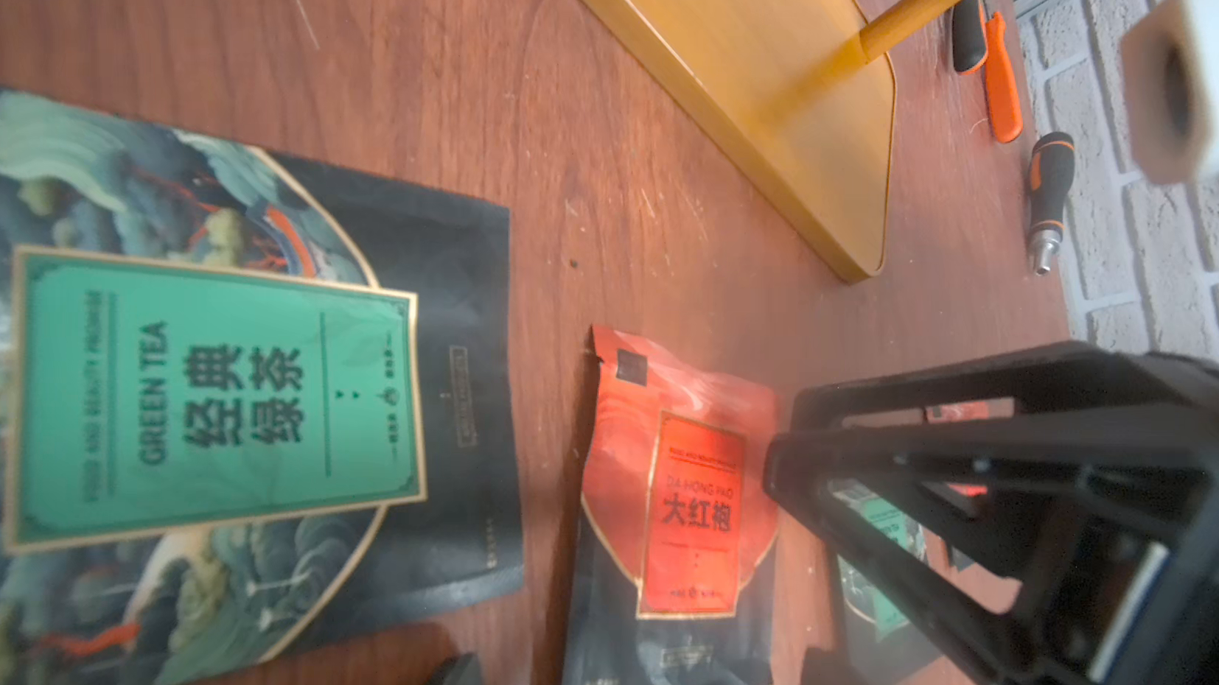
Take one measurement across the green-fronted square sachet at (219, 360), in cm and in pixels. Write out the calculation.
Actual size ≈ 3.8 cm
Endpoints: (214, 524), (223, 270)
Size in the image = √((223 − 214)² + (524 − 270)²) = 254 px
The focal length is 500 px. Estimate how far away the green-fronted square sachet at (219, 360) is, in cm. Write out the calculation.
Distance from the camera = focal length × actual size ÷ size in the image = 500 × 3.8 ÷ 254 = 7.5 cm
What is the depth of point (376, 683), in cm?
8.9
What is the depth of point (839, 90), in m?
0.22
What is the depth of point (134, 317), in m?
0.07
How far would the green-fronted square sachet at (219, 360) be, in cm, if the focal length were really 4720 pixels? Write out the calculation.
Distance from the camera = focal length × actual size ÷ size in the image = 4720 × 3.8 ÷ 254 = 70.6 cm
